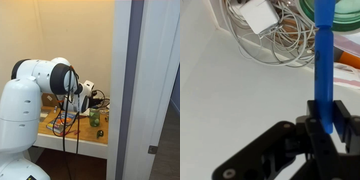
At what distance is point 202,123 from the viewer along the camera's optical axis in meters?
0.537

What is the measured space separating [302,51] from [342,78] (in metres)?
0.153

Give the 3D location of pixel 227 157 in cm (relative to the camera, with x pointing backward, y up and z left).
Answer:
(-52.0, -18.6, 11.5)

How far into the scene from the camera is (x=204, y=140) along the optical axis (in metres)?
0.528

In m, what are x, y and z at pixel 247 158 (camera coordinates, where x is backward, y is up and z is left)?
(-0.092, -0.034, 0.011)

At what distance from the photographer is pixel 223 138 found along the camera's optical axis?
20.73 inches

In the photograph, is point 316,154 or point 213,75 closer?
point 316,154

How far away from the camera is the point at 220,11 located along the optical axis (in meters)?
0.534

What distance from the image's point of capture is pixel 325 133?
0.100 metres

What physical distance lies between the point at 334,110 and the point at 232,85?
44.1cm

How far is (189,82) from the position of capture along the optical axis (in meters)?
0.559

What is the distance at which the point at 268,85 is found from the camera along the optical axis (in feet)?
1.828

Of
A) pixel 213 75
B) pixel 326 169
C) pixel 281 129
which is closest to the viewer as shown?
pixel 326 169

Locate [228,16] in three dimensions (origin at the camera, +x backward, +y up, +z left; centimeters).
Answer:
(-52.0, 20.1, 11.3)

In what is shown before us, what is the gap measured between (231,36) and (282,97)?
248 mm

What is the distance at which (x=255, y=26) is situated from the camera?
0.460 meters

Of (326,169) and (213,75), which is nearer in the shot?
(326,169)

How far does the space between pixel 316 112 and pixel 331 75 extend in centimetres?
3.5

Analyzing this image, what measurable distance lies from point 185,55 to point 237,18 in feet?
0.554

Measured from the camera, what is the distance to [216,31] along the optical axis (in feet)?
1.947

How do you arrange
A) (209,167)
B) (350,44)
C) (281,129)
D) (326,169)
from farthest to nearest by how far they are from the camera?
(209,167) > (350,44) > (281,129) > (326,169)

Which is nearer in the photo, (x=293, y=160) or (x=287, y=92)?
(x=293, y=160)

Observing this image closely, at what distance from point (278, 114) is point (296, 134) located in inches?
16.72
